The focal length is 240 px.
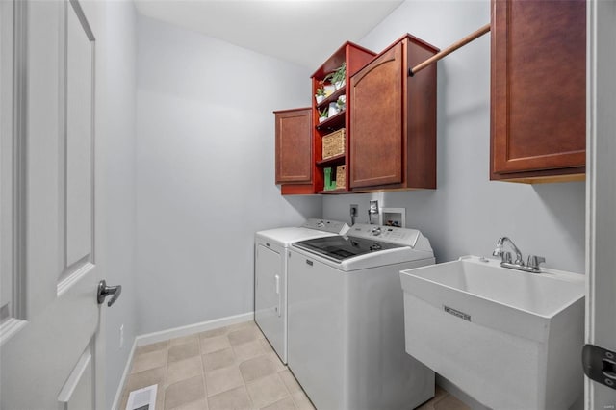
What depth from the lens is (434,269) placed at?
127 centimetres

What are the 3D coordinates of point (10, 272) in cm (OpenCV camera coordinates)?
(-42, 10, 34)

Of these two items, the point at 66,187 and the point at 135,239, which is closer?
the point at 66,187

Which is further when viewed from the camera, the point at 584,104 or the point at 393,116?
the point at 393,116

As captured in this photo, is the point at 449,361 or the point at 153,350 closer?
the point at 449,361

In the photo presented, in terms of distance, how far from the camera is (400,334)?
141 cm

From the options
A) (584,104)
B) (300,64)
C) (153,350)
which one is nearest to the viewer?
(584,104)

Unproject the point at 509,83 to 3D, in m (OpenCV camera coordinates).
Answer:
(0.81, -0.49, 0.96)

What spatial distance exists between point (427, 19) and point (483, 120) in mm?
913

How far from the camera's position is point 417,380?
1.46m

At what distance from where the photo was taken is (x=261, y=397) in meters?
1.56

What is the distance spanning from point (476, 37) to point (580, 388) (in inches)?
60.2

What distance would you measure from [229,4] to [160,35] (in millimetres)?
741

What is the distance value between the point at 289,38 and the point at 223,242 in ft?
7.05

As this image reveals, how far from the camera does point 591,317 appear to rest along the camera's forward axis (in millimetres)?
495

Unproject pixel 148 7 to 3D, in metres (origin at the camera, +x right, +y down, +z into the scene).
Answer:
(-1.34, -1.66, 2.02)

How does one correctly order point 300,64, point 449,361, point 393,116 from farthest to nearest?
point 300,64 → point 393,116 → point 449,361

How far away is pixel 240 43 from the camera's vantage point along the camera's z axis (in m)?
2.46

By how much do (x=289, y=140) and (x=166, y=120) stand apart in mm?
1152

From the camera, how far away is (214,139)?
94.7 inches

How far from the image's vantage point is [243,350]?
6.72ft

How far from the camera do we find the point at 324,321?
138cm

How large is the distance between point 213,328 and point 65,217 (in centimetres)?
225
